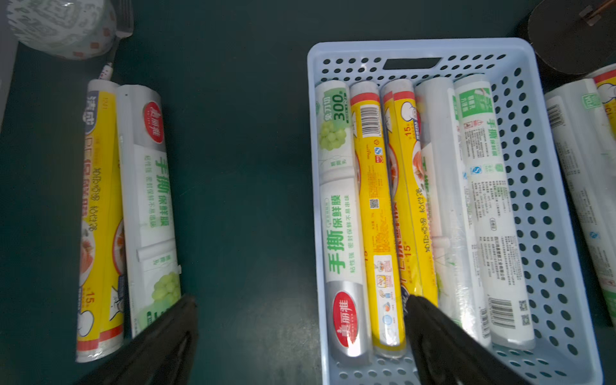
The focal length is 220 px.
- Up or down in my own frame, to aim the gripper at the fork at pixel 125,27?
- Up.
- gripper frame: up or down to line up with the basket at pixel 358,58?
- Up.
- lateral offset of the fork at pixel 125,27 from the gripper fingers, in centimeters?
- Left by 26.2 cm.
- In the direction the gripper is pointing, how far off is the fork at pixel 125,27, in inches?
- 12.4 in.
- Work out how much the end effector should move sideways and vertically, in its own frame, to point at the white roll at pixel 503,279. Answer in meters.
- Right by 0.216 m, down by 0.103 m.
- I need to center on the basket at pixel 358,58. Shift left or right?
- Right.
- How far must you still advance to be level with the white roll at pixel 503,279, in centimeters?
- 10.3 cm.
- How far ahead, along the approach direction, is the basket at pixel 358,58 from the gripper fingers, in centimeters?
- 22.0 cm.
